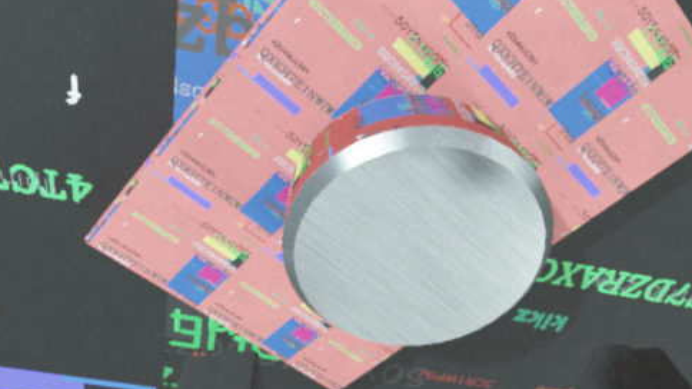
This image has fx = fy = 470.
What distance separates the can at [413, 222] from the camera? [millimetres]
140

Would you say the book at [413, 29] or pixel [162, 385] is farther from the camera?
pixel [162, 385]

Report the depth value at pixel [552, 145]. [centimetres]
16.8

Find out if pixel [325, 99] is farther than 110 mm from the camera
yes

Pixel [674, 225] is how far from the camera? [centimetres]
21.1

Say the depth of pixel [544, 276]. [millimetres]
224

